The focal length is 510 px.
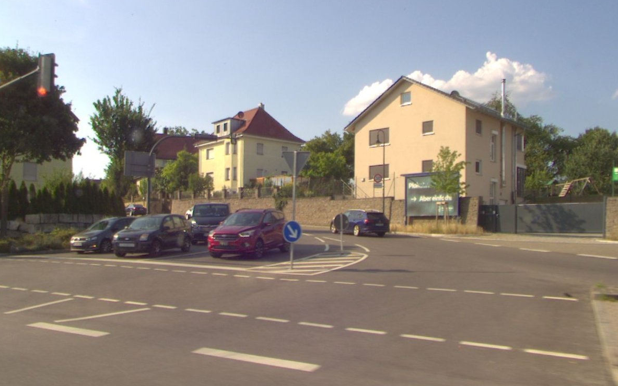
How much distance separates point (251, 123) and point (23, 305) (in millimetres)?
50184

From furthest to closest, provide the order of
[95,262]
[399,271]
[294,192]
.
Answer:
[294,192] > [95,262] > [399,271]

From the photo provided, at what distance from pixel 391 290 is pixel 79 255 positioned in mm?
13152

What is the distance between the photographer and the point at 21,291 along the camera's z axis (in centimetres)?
990

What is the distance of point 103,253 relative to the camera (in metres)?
19.7

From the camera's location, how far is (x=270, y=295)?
9.77 meters

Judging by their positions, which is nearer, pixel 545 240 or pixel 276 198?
pixel 545 240

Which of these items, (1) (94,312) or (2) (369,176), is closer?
(1) (94,312)

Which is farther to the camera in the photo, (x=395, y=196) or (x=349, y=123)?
(x=349, y=123)

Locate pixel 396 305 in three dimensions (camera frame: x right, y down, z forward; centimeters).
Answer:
(147, 184, 886)

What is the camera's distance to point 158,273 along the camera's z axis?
1322 cm

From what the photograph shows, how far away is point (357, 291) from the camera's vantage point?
1049 centimetres

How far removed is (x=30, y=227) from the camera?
25435mm

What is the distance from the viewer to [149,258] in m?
17.3

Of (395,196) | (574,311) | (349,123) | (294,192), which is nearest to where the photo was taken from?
(574,311)

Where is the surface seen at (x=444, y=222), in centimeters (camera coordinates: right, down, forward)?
(774, 166, 3075)

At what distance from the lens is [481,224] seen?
32568 mm

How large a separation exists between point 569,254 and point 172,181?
194 ft

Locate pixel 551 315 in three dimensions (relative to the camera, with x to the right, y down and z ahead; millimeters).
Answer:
(3689, 1810, 8271)

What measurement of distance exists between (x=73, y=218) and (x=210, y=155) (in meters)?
34.7

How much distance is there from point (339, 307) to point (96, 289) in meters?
5.29

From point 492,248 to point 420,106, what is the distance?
2014 cm

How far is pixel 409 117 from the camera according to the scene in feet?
135
